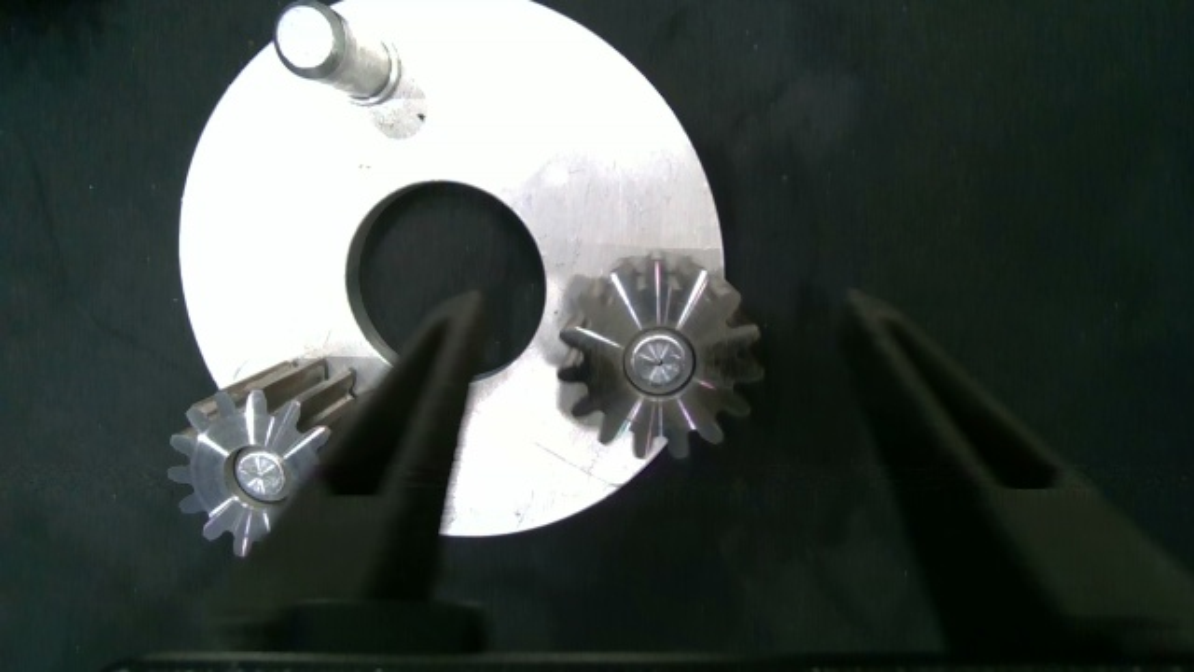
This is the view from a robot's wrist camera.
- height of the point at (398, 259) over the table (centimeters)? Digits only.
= 0.0
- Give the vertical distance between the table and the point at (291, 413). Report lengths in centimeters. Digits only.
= 3.5
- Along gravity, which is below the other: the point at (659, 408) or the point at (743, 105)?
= point at (743, 105)
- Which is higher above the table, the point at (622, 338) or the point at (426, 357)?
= point at (426, 357)
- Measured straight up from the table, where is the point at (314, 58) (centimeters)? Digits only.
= 3.2
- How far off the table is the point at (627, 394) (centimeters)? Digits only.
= 3.4
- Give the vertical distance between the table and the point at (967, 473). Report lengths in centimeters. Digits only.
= 7.8
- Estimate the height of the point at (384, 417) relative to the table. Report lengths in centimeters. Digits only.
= 7.1
